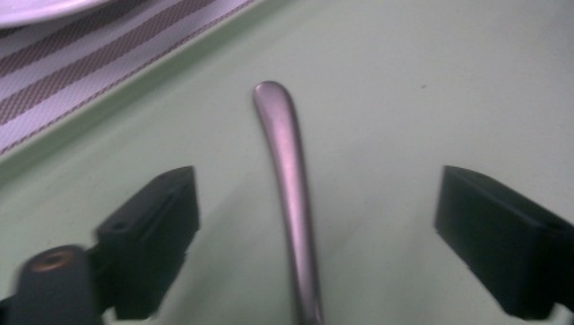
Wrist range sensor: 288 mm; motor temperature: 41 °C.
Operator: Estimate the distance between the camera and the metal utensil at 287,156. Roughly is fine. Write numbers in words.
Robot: five inches
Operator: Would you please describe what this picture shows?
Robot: A slim, shiny metal utensil lies on a pale greenish surface between two dark gripper fingers, with a striped cloth and the edge of a pale object at the upper left.
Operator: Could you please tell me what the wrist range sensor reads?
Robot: The wrist range sensor reads 288 mm.
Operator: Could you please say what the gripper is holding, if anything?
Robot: Nothing; the gripper is open.
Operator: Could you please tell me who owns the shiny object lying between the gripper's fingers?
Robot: I'm sorry, but the photo can't show who owns it.
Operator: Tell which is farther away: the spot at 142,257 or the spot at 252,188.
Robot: the spot at 252,188
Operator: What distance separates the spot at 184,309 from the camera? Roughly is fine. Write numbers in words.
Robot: four inches
